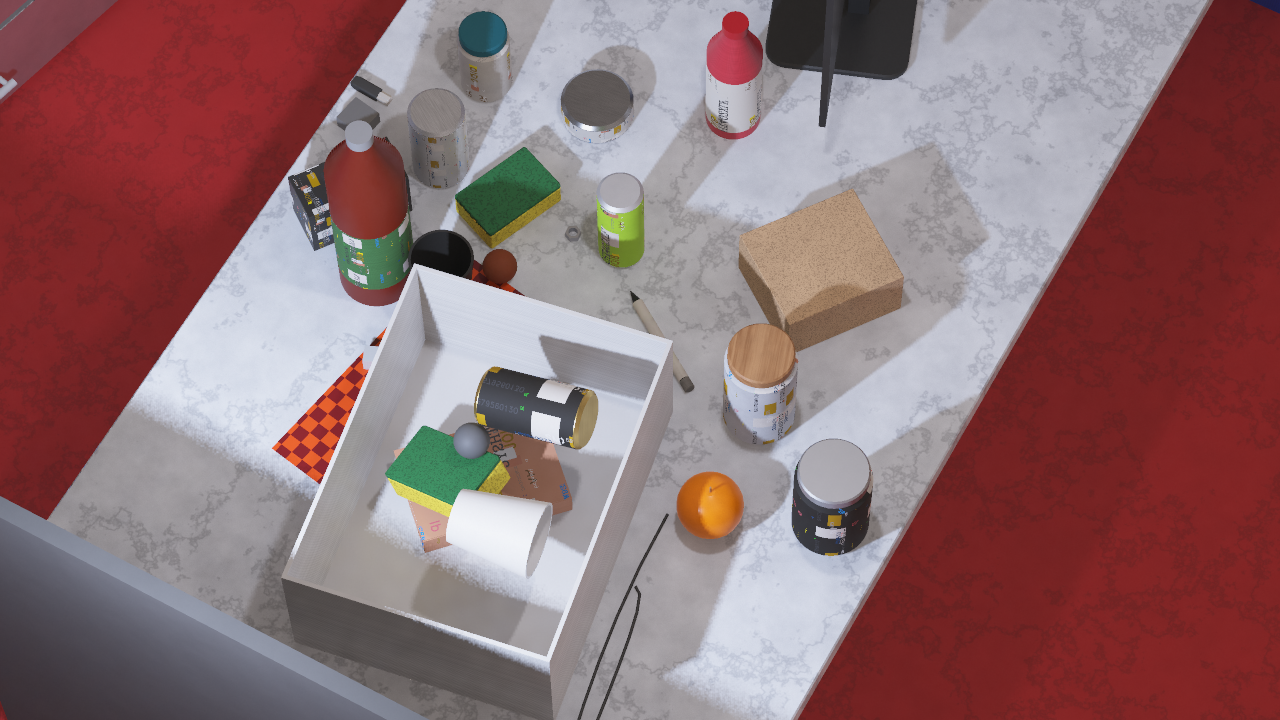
camera range to point (577, 632) (m)	4.15
the ball at (499, 266) range from camera (m)	4.40
lens-to-box at (821, 270) distance (m)	4.35
depth to the can at (438, 138) (m)	4.39
range to the block at (358, 113) (m)	4.52
dist the ball at (499, 266) to the can at (438, 138) (m)	0.16
distance camera to point (797, 309) (m)	4.33
